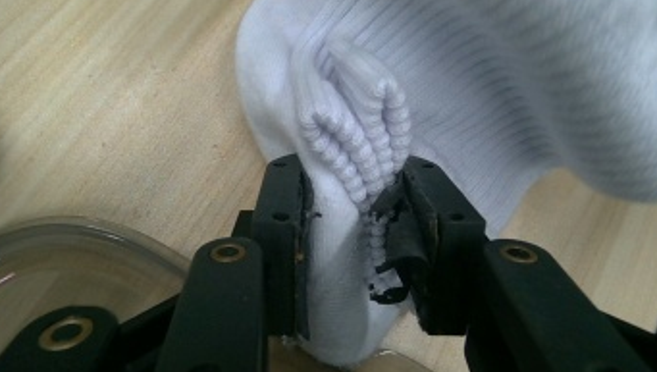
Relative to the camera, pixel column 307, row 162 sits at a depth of 83 millimeters.
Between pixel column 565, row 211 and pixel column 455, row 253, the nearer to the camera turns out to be pixel column 455, row 253.
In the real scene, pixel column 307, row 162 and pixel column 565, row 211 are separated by 98 millimeters, point to point.
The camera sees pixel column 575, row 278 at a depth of 132 millimeters.
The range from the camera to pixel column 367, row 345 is 96 millimeters.
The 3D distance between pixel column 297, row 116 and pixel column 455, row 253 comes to 40 millimeters.
